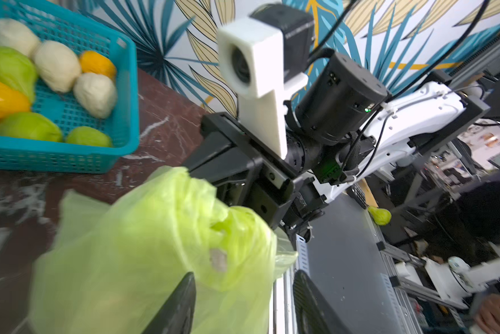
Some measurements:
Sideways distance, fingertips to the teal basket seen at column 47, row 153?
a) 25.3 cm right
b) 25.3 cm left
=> b
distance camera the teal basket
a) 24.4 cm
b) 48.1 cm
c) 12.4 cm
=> a
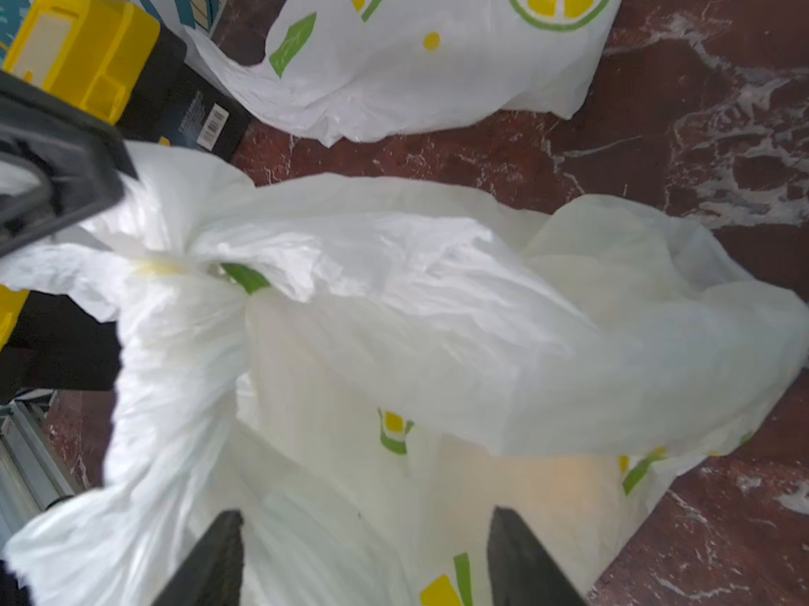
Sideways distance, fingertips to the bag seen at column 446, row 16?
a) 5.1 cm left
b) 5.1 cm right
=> b
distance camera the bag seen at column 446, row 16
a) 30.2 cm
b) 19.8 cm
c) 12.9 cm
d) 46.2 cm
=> a
